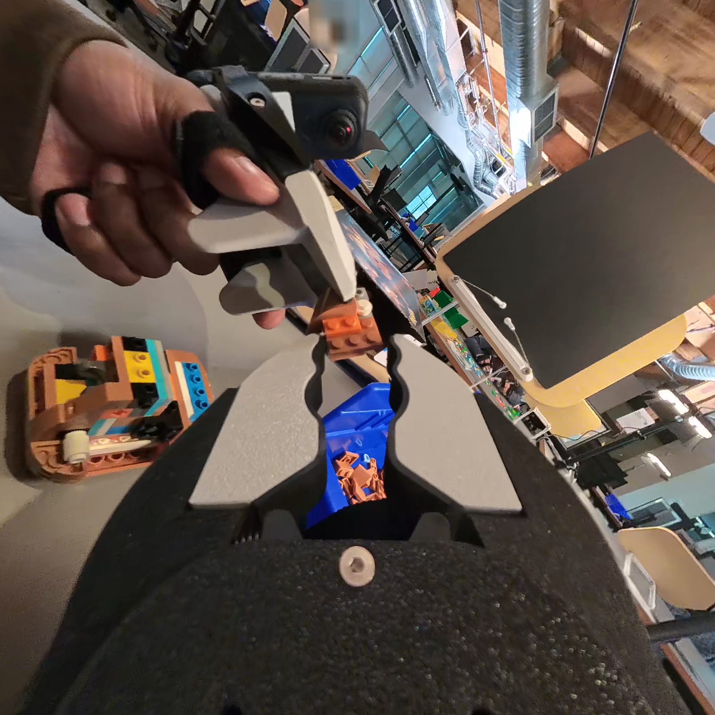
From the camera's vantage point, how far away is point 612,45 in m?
2.627

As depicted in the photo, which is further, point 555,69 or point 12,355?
point 555,69

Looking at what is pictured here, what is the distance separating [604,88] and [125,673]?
5.544m

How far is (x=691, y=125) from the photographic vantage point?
9.647 ft

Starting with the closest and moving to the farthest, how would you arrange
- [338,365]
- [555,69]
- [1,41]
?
1. [1,41]
2. [338,365]
3. [555,69]

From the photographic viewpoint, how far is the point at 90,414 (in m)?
0.117

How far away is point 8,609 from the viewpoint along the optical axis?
10.4cm

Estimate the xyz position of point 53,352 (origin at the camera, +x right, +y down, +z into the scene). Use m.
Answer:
(-0.140, -0.002, 0.139)

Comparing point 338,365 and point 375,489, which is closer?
point 375,489

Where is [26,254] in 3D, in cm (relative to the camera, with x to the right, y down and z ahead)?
(-19.5, -6.0, 17.7)

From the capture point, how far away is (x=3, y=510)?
0.116 meters

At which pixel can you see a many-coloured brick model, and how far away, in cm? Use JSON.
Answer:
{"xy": [112, 406], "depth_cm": 11.9}

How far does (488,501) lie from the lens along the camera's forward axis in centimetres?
6.4

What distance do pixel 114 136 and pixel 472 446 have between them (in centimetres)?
19.2

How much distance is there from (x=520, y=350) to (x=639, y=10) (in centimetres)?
406.5

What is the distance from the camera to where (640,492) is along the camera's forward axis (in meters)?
4.257

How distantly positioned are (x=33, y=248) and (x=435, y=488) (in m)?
0.261

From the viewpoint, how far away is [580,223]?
49.5 centimetres
